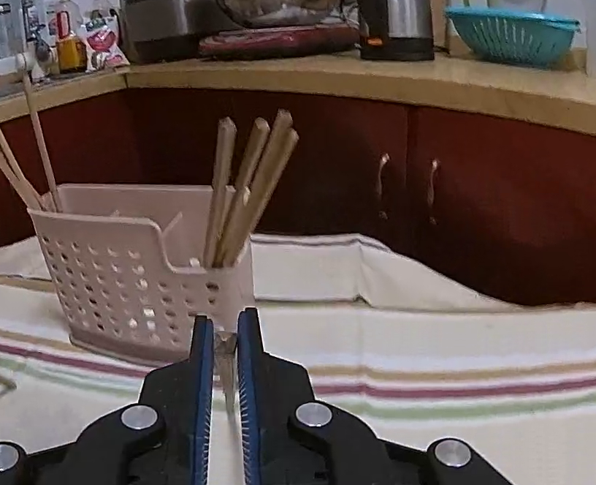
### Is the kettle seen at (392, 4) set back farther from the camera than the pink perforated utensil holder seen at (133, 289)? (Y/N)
Y

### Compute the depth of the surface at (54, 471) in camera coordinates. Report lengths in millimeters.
64 millimeters

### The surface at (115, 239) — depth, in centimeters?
31.0 centimeters

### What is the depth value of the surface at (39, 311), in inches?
16.9 inches

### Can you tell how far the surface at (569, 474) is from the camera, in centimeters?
24.8 centimeters

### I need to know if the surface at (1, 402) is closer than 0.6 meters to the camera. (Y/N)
Y

